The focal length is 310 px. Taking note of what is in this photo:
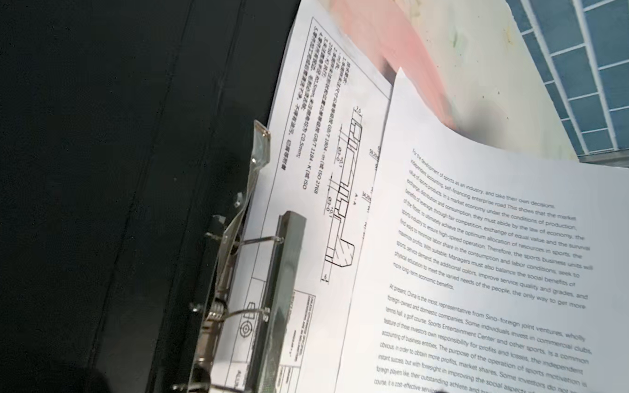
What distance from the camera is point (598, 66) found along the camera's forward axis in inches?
20.66

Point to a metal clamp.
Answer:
(274, 318)

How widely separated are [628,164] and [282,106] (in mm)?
854

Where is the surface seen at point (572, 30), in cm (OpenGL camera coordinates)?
(32.8, 19.7, -47.3)

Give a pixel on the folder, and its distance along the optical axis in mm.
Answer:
[32, 164], 75 mm

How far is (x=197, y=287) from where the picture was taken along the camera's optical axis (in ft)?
0.347

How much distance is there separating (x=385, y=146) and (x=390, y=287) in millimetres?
81

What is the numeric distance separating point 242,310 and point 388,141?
0.445 feet

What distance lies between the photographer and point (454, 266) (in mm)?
229

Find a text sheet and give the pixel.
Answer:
(516,283)

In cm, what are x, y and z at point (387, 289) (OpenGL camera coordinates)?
(4.3, -5.3, -19.2)

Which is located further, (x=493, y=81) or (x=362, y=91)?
(x=493, y=81)

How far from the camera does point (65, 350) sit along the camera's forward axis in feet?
0.250

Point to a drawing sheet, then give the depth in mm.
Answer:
(325, 164), 161 mm

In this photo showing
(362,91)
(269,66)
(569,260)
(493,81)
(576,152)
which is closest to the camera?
(269,66)

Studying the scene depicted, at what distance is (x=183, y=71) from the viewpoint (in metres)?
0.108

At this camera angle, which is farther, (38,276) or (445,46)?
(445,46)

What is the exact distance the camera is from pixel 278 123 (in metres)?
0.140

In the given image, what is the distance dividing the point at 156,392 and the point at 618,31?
624 mm

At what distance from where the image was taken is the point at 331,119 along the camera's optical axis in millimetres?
167

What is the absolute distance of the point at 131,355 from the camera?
8.8cm
